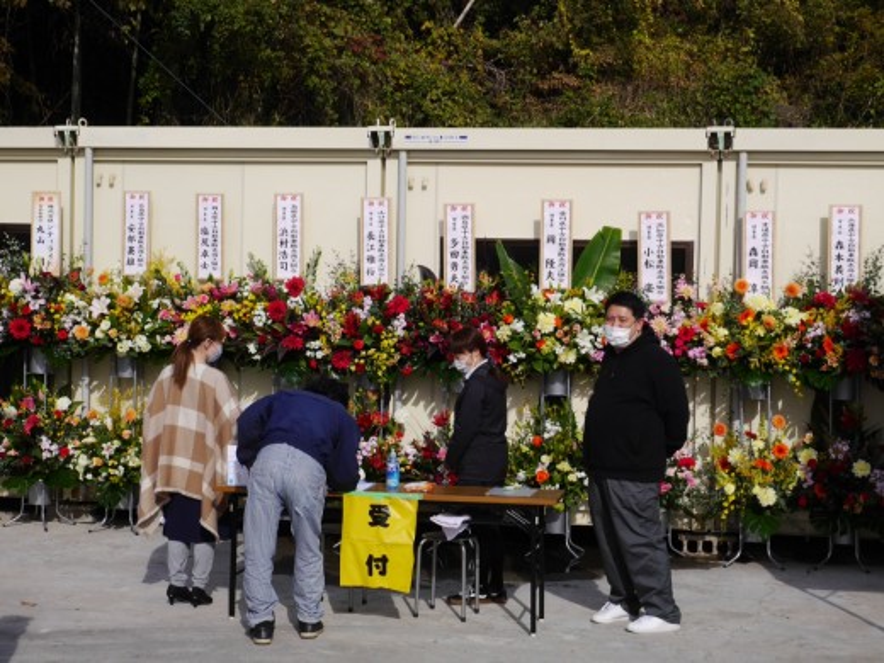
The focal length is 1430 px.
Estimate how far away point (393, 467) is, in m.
9.43
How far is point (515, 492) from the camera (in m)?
8.77
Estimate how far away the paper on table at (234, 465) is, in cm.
932.8
